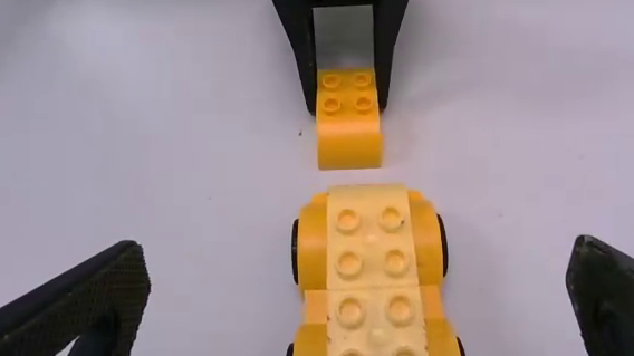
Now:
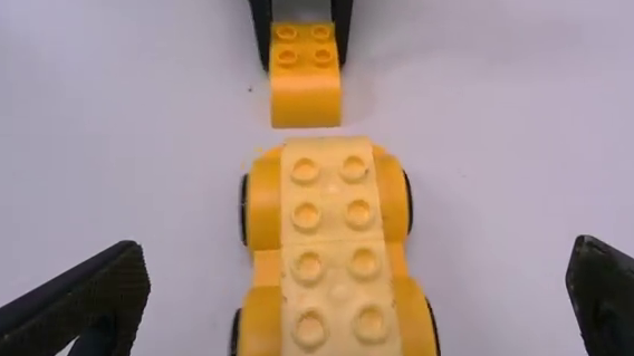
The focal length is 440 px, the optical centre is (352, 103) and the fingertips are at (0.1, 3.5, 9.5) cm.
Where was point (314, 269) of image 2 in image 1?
[354, 314]
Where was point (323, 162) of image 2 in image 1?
[363, 212]
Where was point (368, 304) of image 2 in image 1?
[403, 347]
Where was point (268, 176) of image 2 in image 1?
[315, 223]
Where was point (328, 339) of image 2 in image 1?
out of view
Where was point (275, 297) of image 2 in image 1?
[322, 336]
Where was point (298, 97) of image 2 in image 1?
[342, 142]
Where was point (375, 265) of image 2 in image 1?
[410, 311]
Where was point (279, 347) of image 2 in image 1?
out of view
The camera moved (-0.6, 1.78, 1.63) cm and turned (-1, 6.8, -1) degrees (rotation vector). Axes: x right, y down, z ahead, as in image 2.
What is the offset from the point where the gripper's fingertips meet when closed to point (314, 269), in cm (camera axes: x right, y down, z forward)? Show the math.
Match in image 1: (354, 314)
Lens distortion: small
With the camera's turn undone = (354, 314) rotated by (1, -6.8, 1) degrees = (298, 306)
Parallax in y = 306 - 269 = 37 px
Pixels from centre = 306 - 103 = 203 px
Depth = (focal length × move down - pixels from centre × move ahead) / parallax = (440 × 1.78 - 203 × 1.63) / 37 = (783.2 - 330.89) / 37 = 452.31 / 37 = 12.2 cm
Right of the camera = (x - centre x) × depth / focal length = (314 - 352) × 12.2 / 440 = -1.1 cm
Down from the camera = (y - centre y) × depth / focal length = (269 - 103) × 12.2 / 440 = 4.6 cm
From the fingertips = (right, down, depth) - fingertips = (-1.1, 4.6, 12.2) - (0.1, 3.5, 9.5) = (-1.2, 1.1, 2.7) cm
Between the fingers? no
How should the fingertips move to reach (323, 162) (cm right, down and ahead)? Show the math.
Match in image 1: (363, 212)
Lens distortion: small
With the camera's turn undone = (363, 212) rotated by (1, -6.8, 1) degrees = (309, 204)
Parallax in y = 204 - 162 = 42 px
Pixels from centre = 204 - 103 = 101 px
Depth = (focal length × move down - pixels from centre × move ahead) / parallax = (440 × 1.78 - 101 × 1.63) / 42 = (783.2 - 164.63) / 42 = 618.57 / 42 = 14.7 cm
Right of the camera = (x - centre x) × depth / focal length = (323 - 352) × 14.7 / 440 = -1.0 cm
Down from the camera = (y - centre y) × depth / focal length = (162 - 103) × 14.7 / 440 = 2.0 cm
From the fingertips = (right, down, depth) - fingertips = (-1.0, 2.0, 14.7) - (0.1, 3.5, 9.5) = (-1.1, -1.5, 5.2) cm
Between the fingers? no
